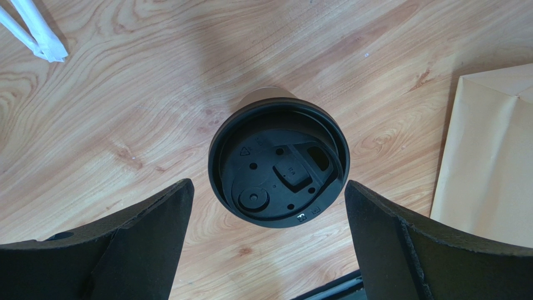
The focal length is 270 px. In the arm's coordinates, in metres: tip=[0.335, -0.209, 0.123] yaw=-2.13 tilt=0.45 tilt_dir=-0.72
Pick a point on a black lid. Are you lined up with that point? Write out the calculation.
Black lid: at (278, 165)
Spot straight below the gripper: (267, 177)
Gap right in the image ≈ 0.006 m
Gap up in the image ≈ 0.007 m
Image right, in the arm's axes = (cos(yaw), sin(yaw)) = (cos(-2.13), sin(-2.13)) = (-0.531, -0.848)
Image up, in the arm's axes = (-sin(yaw), cos(yaw)) = (0.848, -0.531)
Move = gap right × image right + gap up × image up = 0.006 × (-0.531, -0.848) + 0.007 × (0.848, -0.531) = (0.003, -0.009) m
Goal = tip + move = (0.335, -0.209) + (0.003, -0.009) = (0.338, -0.218) m
Length of the move = √(0.003² + (-0.009)²) = 0.009 m
Lined up (within 0.02 m)? 0.009 < 0.02, so yes
